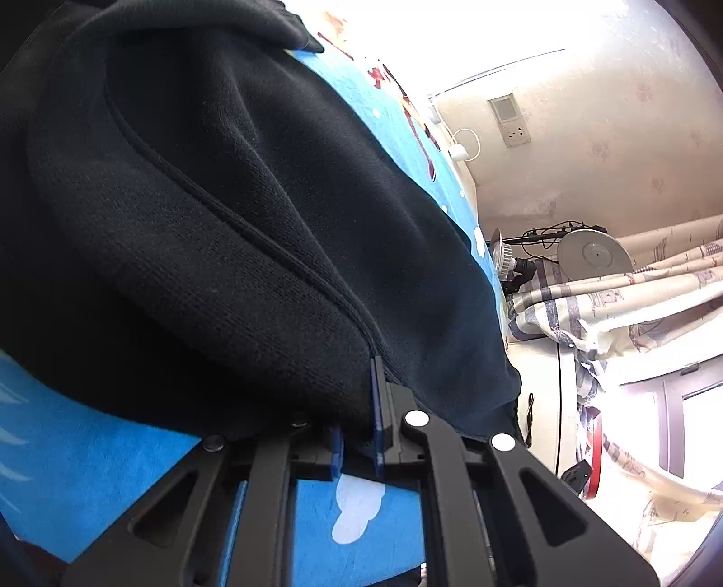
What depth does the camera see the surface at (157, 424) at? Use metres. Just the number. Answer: 0.080
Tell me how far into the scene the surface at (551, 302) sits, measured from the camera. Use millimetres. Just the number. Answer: 580
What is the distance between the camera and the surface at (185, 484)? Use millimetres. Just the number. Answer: 49
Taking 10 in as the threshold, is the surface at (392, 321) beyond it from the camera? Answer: no
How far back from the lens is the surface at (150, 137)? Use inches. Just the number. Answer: 2.8
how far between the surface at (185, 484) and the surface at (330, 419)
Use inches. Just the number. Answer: 2.0
